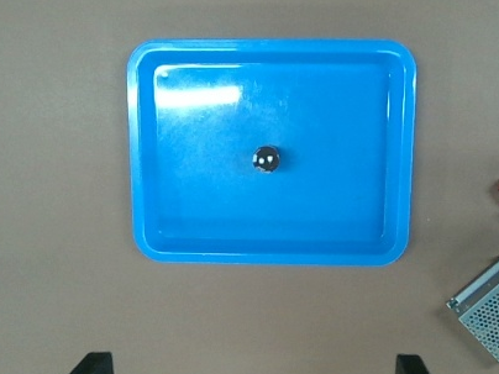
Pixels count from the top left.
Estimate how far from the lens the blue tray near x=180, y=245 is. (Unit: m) 0.599 m.
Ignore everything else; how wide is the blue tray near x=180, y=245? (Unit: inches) 13.2 in.
